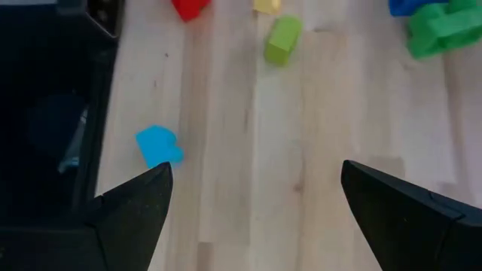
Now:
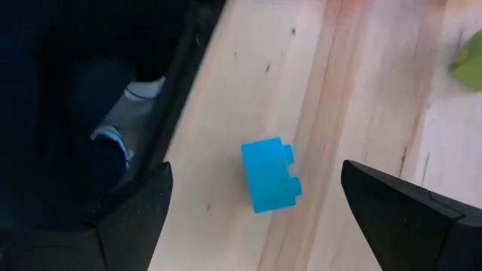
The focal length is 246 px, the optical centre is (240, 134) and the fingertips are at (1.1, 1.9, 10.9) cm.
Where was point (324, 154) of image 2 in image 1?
[199, 129]
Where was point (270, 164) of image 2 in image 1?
[156, 142]
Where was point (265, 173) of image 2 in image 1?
[154, 148]
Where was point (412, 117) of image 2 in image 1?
[247, 92]
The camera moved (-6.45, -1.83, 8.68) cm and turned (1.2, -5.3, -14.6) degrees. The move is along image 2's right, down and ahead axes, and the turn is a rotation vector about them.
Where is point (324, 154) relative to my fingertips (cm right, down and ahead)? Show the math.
In image 1: (199, 129)
Lens distortion: small
Corrected for the turn = (199, 129) rotated by (-1.2, 5.3, 14.6) degrees = (224, 127)
Disparity in x = 224 - 324 = -100 px
Pixels from centre = 224 - 240 = -16 px
Depth = (focal length * move right - pixels from centre * move ahead) / disparity = (246 * (-6.45) - (-16) * 8.68) / (-100) = (-1586.7 - (-138.88)) / (-100) = -1447.82 / (-100) = 14.5 cm
Right of the camera = (x - centre x) * depth / focal length = (324 - 240) * 14.5 / 246 = 5.0 cm
Down from the camera = (y - centre y) * depth / focal length = (154 - 134) * 14.5 / 246 = 1.2 cm
Offset = (right, down, depth) - fingertips = (5.0, 1.2, 14.5) - (1.1, 1.9, 10.9) = (3.9, -0.7, 3.6) cm
If I closed now, would that point be between the fingertips? no
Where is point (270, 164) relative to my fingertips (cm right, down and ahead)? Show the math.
In image 1: (156, 142)
Lens distortion: small
Corrected for the turn = (156, 142) rotated by (-1.2, 5.3, 14.6) degrees = (180, 129)
Disparity in x = 180 - 270 = -90 px
Pixels from centre = 180 - 240 = -60 px
Depth = (focal length * move right - pixels from centre * move ahead) / disparity = (246 * (-6.45) - (-60) * 8.68) / (-90) = (-1586.7 - (-520.8)) / (-90) = -1065.9 / (-90) = 11.8 cm
Right of the camera = (x - centre x) * depth / focal length = (270 - 240) * 11.8 / 246 = 1.4 cm
Down from the camera = (y - centre y) * depth / focal length = (164 - 134) * 11.8 / 246 = 1.4 cm
Offset = (right, down, depth) - fingertips = (1.4, 1.4, 11.8) - (1.1, 1.9, 10.9) = (0.3, -0.5, 0.9) cm
If I closed now, would that point be between the fingertips? maybe
